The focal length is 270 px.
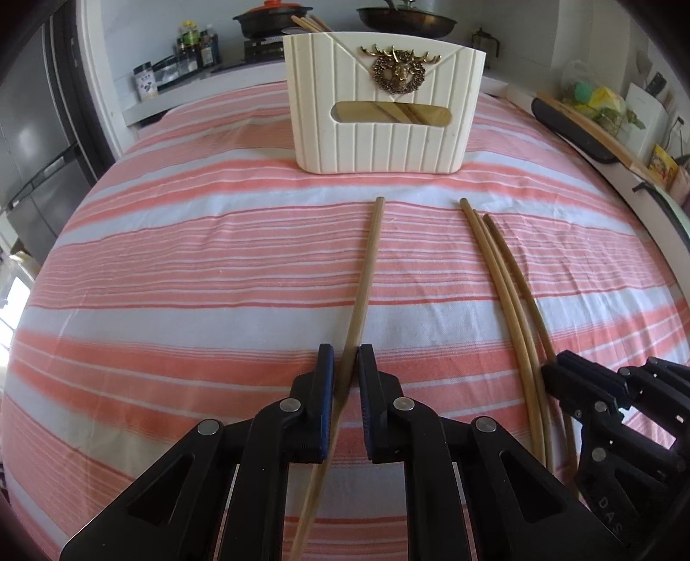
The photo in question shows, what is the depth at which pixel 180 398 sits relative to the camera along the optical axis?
11.1 centimetres

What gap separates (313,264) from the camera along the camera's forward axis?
16.0cm

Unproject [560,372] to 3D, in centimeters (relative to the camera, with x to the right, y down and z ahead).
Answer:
(11.3, 4.5, 9.9)

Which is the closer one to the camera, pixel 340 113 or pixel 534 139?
pixel 340 113

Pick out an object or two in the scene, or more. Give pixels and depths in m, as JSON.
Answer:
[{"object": "cream utensil holder", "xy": [383, 103], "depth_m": 0.168}, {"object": "single chopstick", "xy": [367, 271], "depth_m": 0.154}]

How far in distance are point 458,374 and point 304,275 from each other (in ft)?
0.33

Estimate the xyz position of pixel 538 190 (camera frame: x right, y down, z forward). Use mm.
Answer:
(212, -103, 218)

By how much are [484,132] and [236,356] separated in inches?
15.72

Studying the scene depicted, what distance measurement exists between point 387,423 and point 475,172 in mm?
248

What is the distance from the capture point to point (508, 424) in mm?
101

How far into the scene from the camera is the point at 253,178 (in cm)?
21.6

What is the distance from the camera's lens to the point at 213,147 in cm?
26.3

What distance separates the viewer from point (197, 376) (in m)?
0.12

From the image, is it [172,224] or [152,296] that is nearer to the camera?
[152,296]

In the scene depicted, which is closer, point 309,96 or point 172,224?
point 309,96

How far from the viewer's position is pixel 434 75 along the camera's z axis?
14.5 cm

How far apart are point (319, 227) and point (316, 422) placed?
13.4 cm

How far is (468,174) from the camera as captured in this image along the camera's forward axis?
0.734ft
